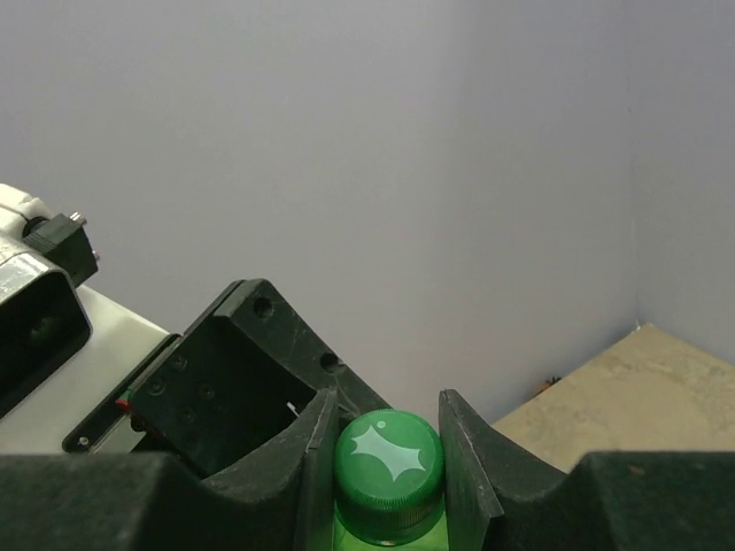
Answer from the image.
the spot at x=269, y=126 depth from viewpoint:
0.55 m
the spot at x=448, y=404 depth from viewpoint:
0.12 m
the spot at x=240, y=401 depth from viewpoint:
0.19 m
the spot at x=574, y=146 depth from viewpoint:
0.71 m
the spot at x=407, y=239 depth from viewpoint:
0.66 m
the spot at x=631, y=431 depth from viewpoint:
0.70 m
